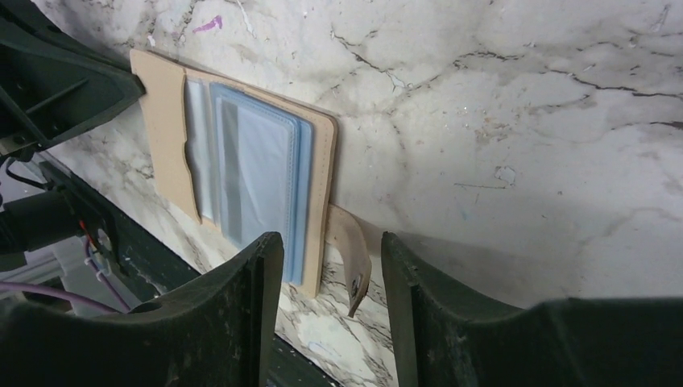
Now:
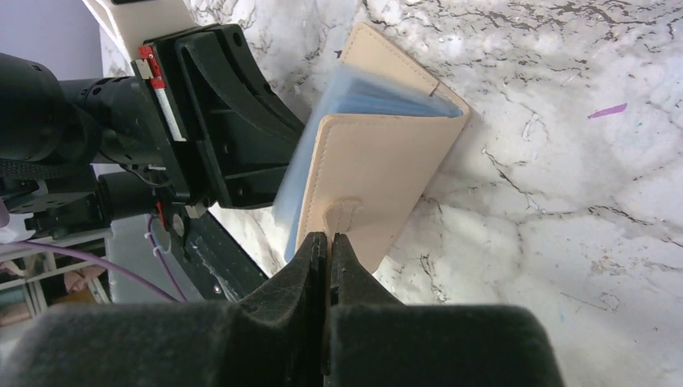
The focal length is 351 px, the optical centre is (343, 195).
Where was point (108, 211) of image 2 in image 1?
[20, 241]
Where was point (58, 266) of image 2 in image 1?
hidden
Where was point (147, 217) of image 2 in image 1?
[83, 243]
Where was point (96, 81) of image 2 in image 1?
out of view
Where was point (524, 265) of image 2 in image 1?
[410, 163]
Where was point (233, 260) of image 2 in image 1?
[162, 262]
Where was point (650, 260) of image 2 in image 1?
[533, 105]
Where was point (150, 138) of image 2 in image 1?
out of view
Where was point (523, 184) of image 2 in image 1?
[381, 60]
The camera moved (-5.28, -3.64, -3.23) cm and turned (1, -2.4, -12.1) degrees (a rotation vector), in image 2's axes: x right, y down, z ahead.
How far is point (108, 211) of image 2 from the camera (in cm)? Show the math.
Same point in image 1: (20, 241)
Lens distortion: small
With the camera's turn undone = (20, 241) rotated by (-1, 2.4, 12.1) degrees = (43, 181)
Parallax in x = 43 - 108 = -65 px
Pixels from centre = 43 - 343 = -300 px
Depth = (focal length · move right - pixels from centre · move ahead) / parallax = (351 · (-5.28) - (-300) · (-3.23)) / (-65) = (-1853.28 - 969) / (-65) = -2822.28 / (-65) = 43.4 cm
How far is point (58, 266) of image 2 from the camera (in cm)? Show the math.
Same point in image 1: hidden, so can't triangulate
Depth ≈ 216.0 cm
